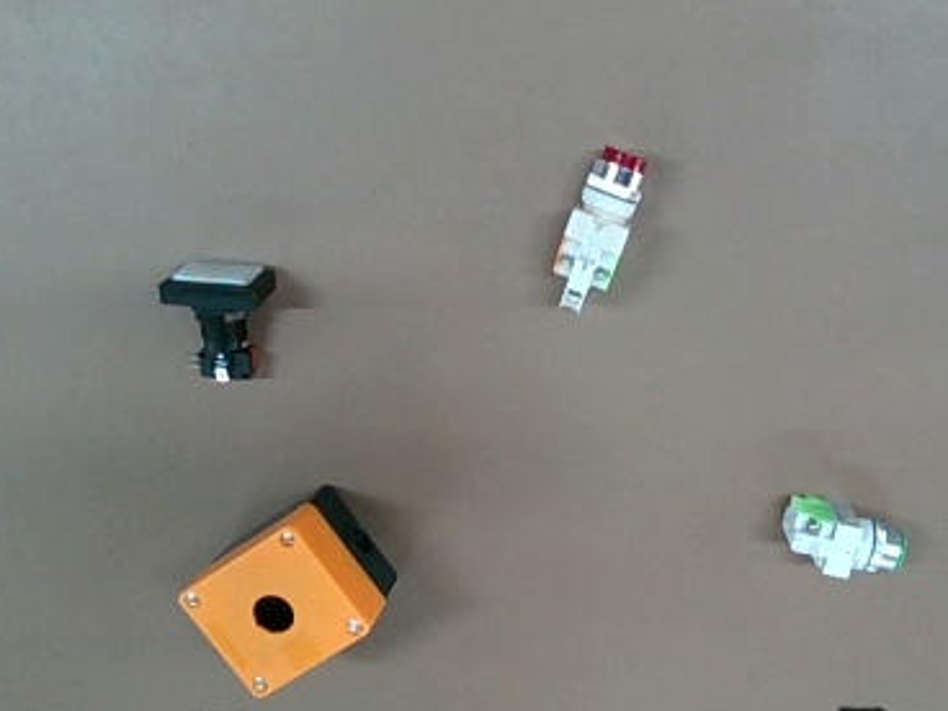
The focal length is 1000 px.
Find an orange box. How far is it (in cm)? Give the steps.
Pixel: (302, 591)
Endpoints: (219, 650), (372, 541)
Apparent span = sqrt((372 - 219)^2 + (650 - 541)^2) = 188 px
Physical span ≈ 9.6 cm
Distance = focal length * physical span / apparent span = 1000 * 9.6 / 188 = 51.1 cm
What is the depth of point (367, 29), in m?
0.505
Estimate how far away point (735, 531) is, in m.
0.564
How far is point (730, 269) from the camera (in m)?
0.529
